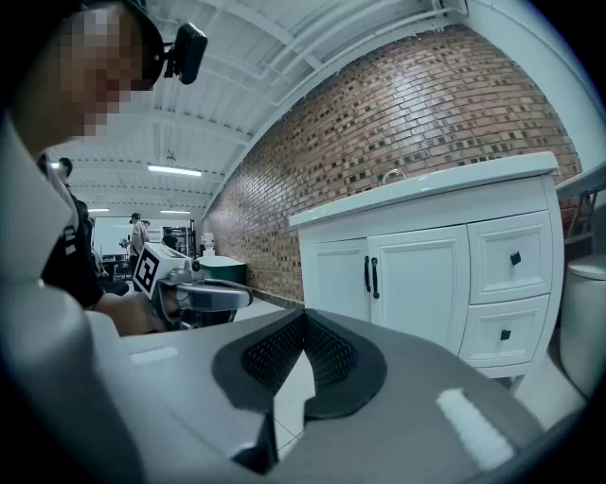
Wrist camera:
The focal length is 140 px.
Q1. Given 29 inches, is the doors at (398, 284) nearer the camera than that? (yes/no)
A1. Yes.

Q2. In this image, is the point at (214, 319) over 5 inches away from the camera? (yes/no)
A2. Yes.

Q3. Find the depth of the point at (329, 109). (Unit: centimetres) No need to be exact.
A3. Maybe 107 centimetres.

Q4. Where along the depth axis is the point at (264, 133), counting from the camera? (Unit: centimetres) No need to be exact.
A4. That's 192 centimetres.

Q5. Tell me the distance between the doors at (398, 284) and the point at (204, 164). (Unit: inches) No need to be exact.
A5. It's about 165 inches.

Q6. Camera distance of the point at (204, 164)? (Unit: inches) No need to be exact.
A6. I'd estimate 112 inches.

